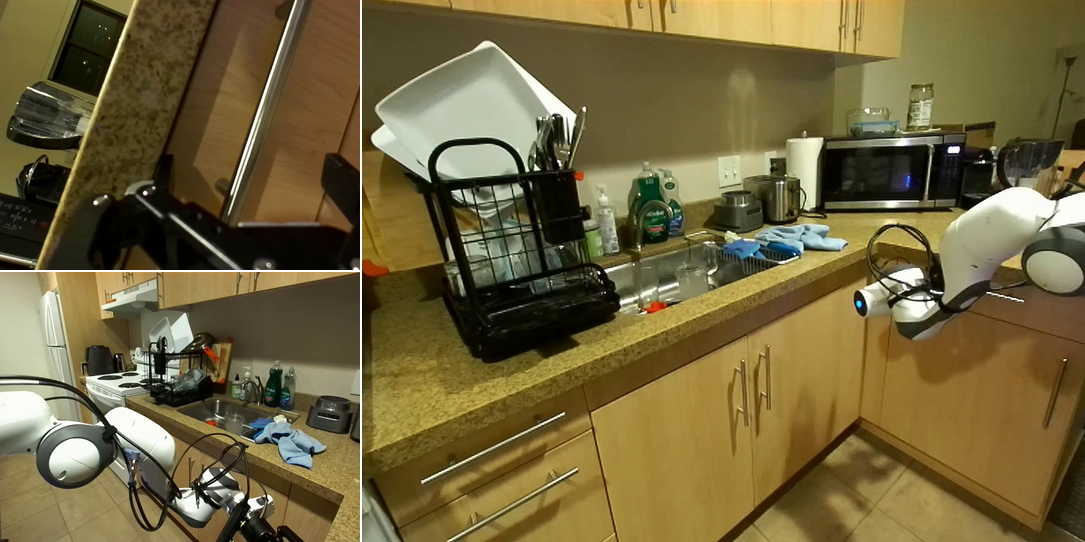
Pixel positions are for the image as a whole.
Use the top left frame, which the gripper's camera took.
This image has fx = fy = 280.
Question: Could you check which is nearer to the camera, the spot at pixel 115,248 or the spot at pixel 98,122?
[1] the spot at pixel 98,122
[2] the spot at pixel 115,248
Answer: 2

Question: Report the depth value at the long metal bar handle at 265,109.
[1] 15.7 centimeters
[2] 9.3 centimeters
[3] 5.5 centimeters
[4] 26.6 centimeters
Answer: 1

Question: Compare the depth of the spot at pixel 334,210 and the spot at pixel 114,39. Which is farther?
[1] the spot at pixel 114,39
[2] the spot at pixel 334,210
Answer: 1

Question: Looking at this photo, what's the depth of the spot at pixel 85,184?
[1] 3.0 centimeters
[2] 14.1 centimeters
[3] 6.5 centimeters
[4] 1.4 centimeters
Answer: 2

Question: Using depth, how far is the long metal bar handle at 265,109 from the spot at pixel 101,216?
[1] 10.6 centimeters
[2] 5.9 centimeters
[3] 34.1 centimeters
[4] 19.0 centimeters
Answer: 1

Question: How far is the spot at pixel 174,235 from where the picture was taken?
[1] 4.8 centimeters
[2] 9.2 centimeters
[3] 17.8 centimeters
Answer: 2

Question: Estimate the distance between the camera and the spot at pixel 101,216.
[1] 4.7 centimeters
[2] 9.9 centimeters
Answer: 2

